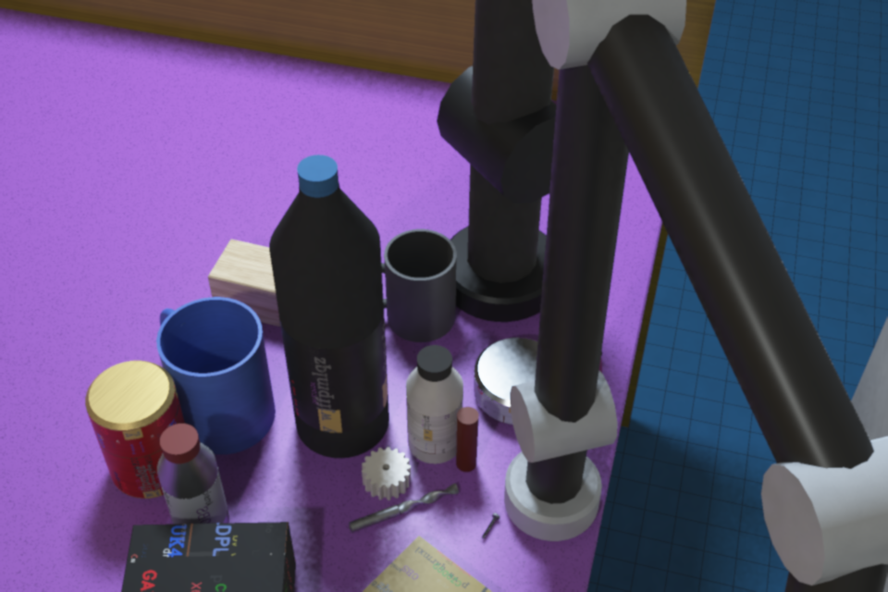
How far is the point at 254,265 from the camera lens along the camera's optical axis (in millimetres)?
1145

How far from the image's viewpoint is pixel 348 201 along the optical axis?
2.894 ft

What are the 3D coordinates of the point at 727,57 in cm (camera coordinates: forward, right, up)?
(250.7, 61.6, 51.7)

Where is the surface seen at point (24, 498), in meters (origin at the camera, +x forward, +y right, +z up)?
(1.024, -0.372, -0.179)

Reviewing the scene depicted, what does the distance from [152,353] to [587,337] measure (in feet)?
1.634

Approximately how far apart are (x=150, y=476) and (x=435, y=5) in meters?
0.663

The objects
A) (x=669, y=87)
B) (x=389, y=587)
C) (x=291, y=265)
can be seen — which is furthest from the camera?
(x=389, y=587)

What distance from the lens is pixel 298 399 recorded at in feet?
3.322

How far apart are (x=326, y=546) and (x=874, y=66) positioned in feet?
6.400

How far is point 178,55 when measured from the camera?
1473mm

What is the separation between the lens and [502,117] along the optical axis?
1005mm

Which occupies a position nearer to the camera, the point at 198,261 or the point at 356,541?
the point at 356,541

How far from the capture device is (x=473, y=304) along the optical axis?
115.4 centimetres

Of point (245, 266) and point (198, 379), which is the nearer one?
point (198, 379)

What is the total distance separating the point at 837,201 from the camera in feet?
7.208

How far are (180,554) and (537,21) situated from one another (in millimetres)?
504

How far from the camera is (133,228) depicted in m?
1.258
